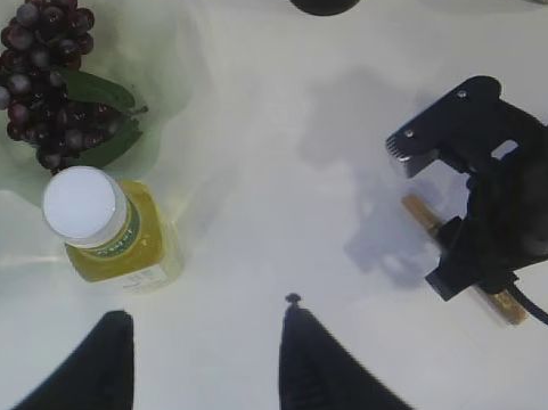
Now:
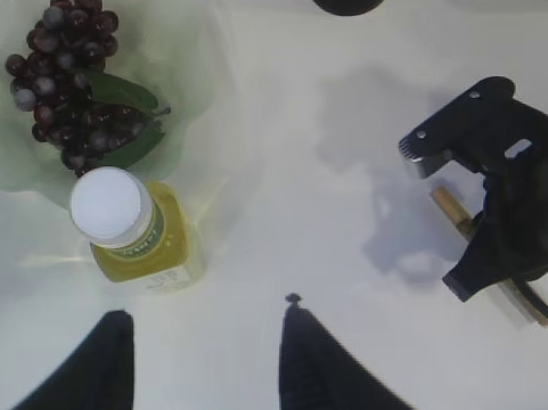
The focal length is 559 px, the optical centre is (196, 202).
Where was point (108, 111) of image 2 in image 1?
[84, 109]
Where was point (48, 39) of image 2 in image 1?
[22, 36]
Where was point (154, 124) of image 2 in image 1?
[131, 123]
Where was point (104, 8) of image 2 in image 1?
[79, 5]
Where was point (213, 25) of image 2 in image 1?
[190, 24]
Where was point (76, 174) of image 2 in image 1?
[52, 173]
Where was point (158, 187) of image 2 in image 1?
[134, 186]
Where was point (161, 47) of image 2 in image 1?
[138, 45]
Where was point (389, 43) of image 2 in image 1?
[364, 43]
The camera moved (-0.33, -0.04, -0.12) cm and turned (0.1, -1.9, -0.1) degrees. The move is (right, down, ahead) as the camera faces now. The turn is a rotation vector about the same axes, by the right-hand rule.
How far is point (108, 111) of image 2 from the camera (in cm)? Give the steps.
Same point in image 1: (84, 109)
Lens distortion: small
Corrected for the turn = (84, 109) rotated by (-0.1, 1.9, 0.1) degrees = (103, 110)
Disparity in x = 103 - 108 = -5 px, too small to triangulate
Estimated depth ≈ 44.3 cm
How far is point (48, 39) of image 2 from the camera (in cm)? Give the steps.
Same point in image 1: (22, 36)
Lens distortion: small
Corrected for the turn = (22, 36) rotated by (-0.1, 1.9, 0.1) degrees = (43, 38)
Disparity in x = 43 - 48 = -5 px, too small to triangulate
Estimated depth ≈ 45.5 cm
